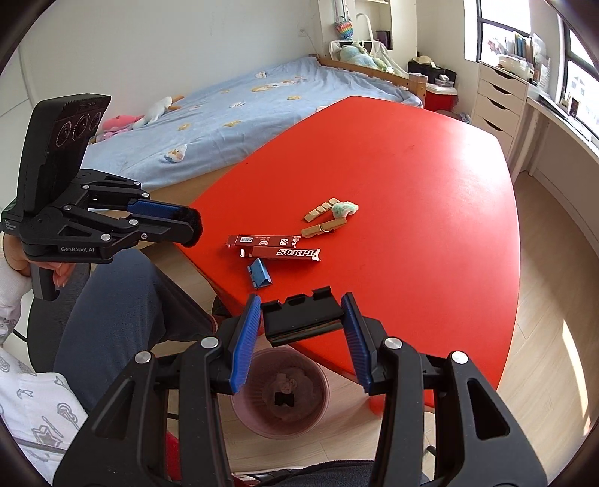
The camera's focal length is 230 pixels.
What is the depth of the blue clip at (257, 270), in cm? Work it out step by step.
True size ≈ 3.4 cm
Endpoints: (254, 260), (263, 287)
Size in the image = sqrt((263 - 254)^2 + (287 - 260)^2) = 28 px
Depth = focal length * true size / size in the image = 230 * 3.4 / 28 = 27.9 cm
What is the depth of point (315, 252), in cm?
26.2
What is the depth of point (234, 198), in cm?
36.8
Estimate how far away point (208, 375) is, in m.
0.062
